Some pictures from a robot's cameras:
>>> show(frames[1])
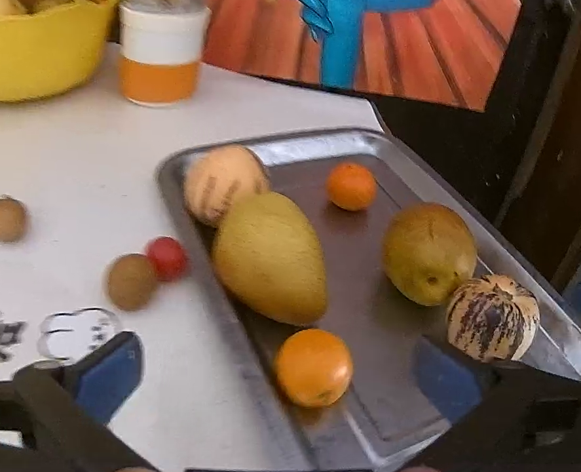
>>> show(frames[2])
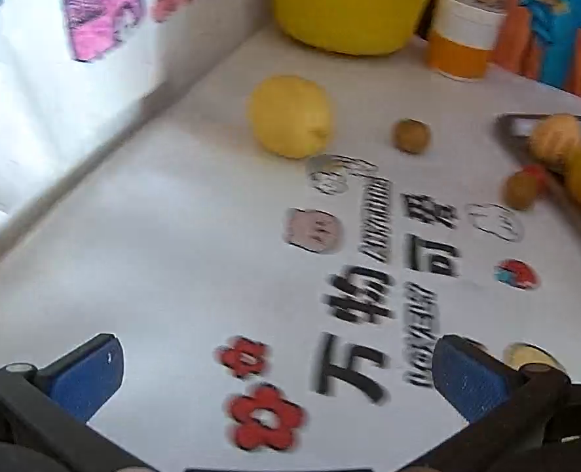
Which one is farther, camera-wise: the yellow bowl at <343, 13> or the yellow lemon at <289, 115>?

the yellow bowl

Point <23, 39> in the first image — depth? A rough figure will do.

33 cm

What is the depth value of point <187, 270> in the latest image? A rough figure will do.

23 cm

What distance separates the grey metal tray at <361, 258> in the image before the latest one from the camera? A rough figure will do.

30 cm

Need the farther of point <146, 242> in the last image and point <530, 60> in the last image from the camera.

point <530, 60> in the last image

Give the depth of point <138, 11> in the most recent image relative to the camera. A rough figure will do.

26 cm

